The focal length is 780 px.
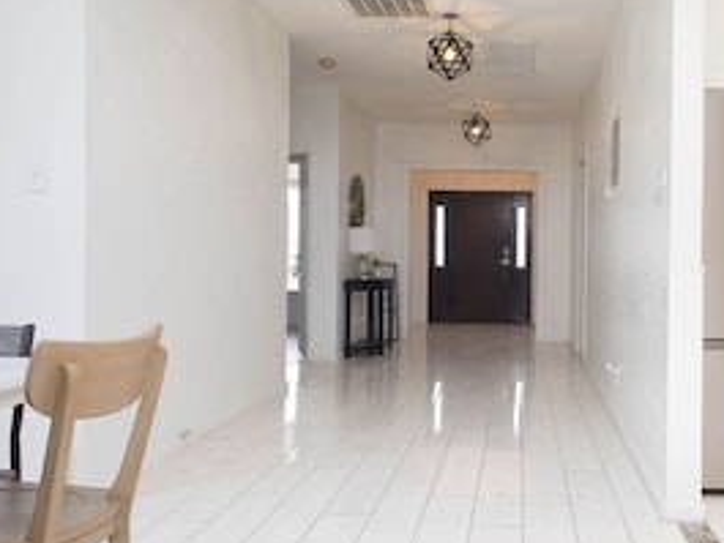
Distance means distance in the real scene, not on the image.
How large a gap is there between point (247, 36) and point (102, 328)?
2274mm

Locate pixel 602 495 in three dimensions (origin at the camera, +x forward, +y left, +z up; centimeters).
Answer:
(312, -101, -93)

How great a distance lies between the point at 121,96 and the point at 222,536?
1.83m

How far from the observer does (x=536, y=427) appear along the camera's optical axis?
443cm

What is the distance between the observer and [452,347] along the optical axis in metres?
8.24

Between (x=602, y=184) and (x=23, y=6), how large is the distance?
12.1ft

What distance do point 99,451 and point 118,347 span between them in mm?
1968

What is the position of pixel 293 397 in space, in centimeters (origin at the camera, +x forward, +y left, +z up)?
(552, 41, -85)

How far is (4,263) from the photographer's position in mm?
3310

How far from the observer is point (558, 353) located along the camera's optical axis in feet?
25.5

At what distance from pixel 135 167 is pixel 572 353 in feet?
17.3

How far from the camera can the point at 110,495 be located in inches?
77.3

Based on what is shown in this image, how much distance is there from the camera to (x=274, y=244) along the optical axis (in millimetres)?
5523

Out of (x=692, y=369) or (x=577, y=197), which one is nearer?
(x=692, y=369)

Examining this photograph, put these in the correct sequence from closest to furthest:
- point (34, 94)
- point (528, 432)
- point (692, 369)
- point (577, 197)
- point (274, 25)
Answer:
1. point (692, 369)
2. point (34, 94)
3. point (528, 432)
4. point (274, 25)
5. point (577, 197)

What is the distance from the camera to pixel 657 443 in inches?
118

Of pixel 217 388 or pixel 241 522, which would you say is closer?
pixel 241 522

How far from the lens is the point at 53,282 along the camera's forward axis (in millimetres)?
3282

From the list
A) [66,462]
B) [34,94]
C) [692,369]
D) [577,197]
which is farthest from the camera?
[577,197]

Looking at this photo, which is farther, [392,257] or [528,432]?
[392,257]

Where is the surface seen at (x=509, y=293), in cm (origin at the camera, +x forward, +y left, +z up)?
(1115, -219, -32)

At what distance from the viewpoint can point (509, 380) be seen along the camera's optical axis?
20.0ft

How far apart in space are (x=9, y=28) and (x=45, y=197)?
2.16 ft
